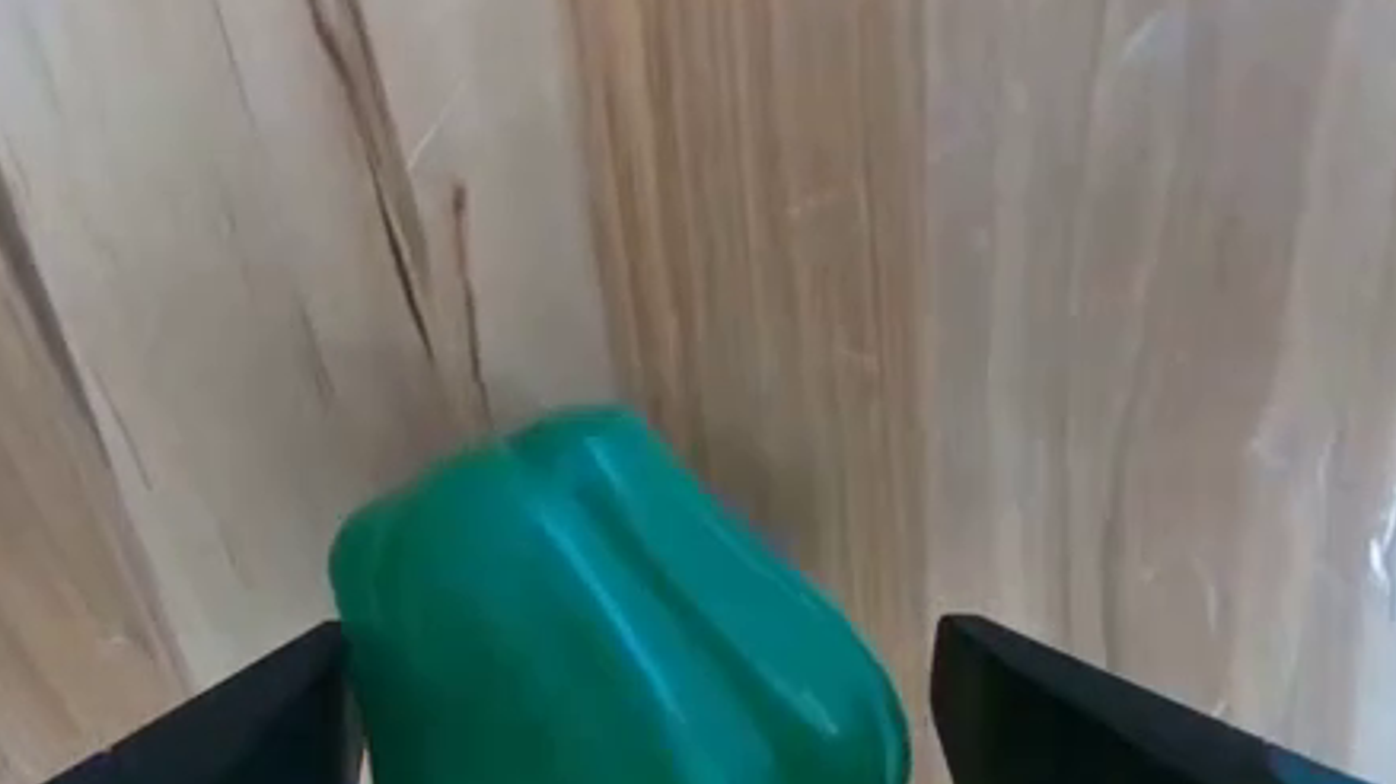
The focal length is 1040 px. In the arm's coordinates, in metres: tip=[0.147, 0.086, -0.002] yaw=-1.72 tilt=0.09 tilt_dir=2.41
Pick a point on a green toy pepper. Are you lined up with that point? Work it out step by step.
Green toy pepper: pixel (619, 715)
Where the gripper would land: (666, 661)
Error right in the picture ≈ -0.005 m
Error up in the picture ≈ 0.009 m, after correcting for the viewing angle (in raw pixels, the point is below the landing spot)
Picture right, in the arm's axes = (cos(yaw), sin(yaw)) = (cos(-1.72), sin(-1.72)) = (-0.149, -0.989)
Picture up, in the arm's axes = (-sin(yaw), cos(yaw)) = (0.989, -0.149)
Move = error right × picture right + error up × picture up = -0.005 × (-0.149, -0.989) + 0.009 × (0.989, -0.149) = (0.010, 0.004) m
Target = tip + move = (0.147, 0.086) + (0.010, 0.004) = (0.157, 0.090) m
Distance to move = √(0.010² + 0.004²) = 0.011 m
Lined up (within 0.02 m)? 0.011 < 0.02, so yes
